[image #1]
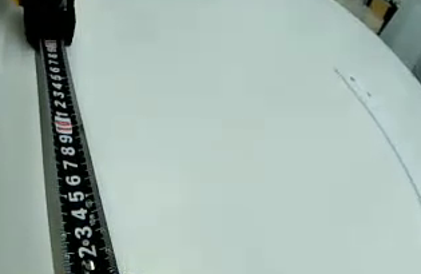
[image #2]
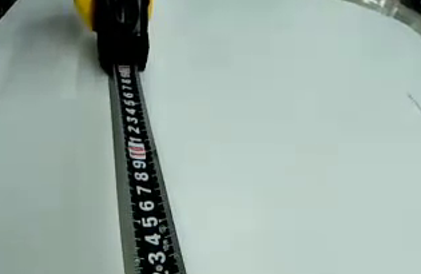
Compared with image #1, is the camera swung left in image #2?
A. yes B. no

A.

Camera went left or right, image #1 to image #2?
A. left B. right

A.

